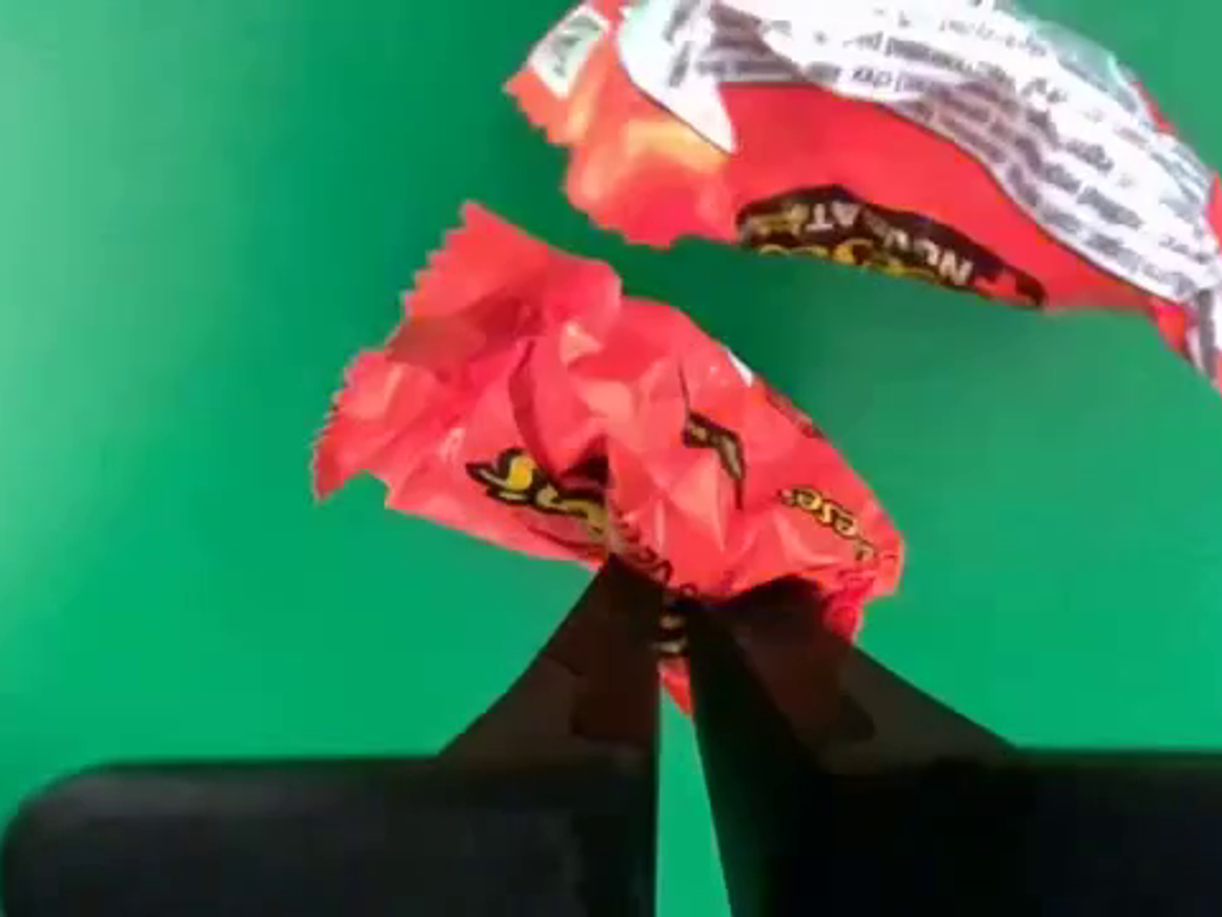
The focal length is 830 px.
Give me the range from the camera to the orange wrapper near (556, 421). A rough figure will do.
87 millimetres
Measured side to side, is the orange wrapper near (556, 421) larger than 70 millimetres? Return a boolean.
False
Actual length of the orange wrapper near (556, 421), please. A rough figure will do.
56 millimetres
